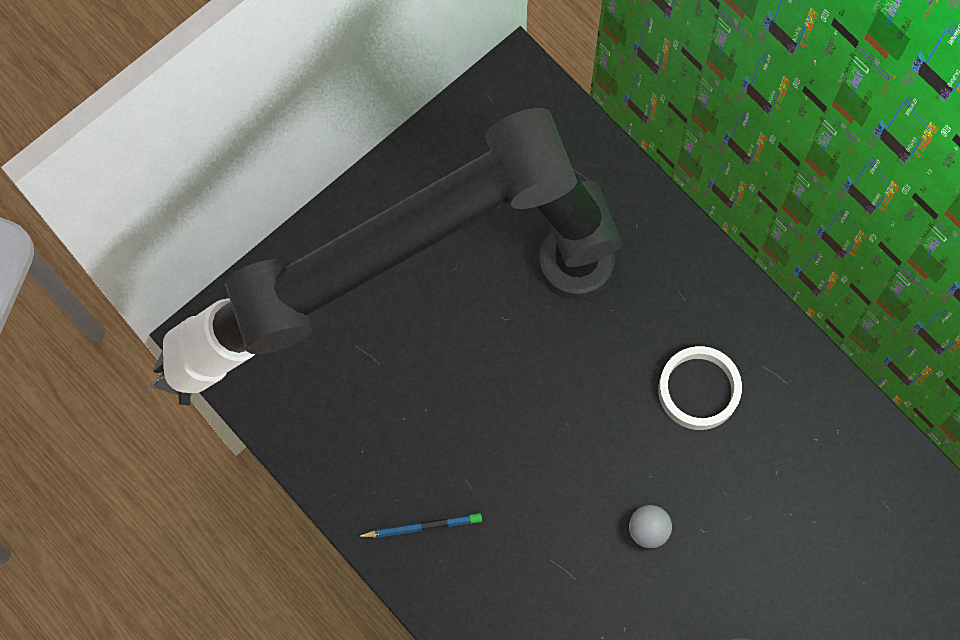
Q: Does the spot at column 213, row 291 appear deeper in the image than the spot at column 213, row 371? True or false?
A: true
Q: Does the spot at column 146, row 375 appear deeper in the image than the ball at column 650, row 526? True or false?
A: true
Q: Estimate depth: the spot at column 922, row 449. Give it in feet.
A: 6.3 ft
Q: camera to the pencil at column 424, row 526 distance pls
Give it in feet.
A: 6.2 ft
